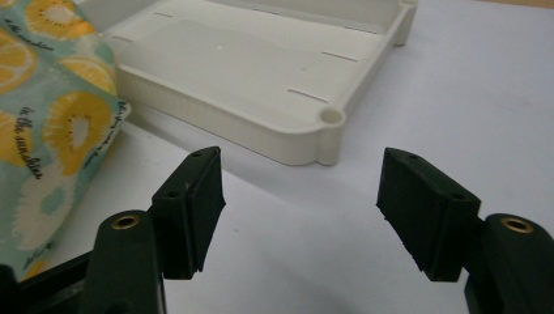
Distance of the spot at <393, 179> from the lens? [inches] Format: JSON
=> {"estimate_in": 3.7}
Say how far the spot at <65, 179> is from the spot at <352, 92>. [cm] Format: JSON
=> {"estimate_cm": 16.4}
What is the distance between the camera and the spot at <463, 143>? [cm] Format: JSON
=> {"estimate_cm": 18.9}
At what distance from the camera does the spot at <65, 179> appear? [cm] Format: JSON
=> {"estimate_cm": 14.2}
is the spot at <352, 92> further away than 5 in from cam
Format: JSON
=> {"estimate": true}
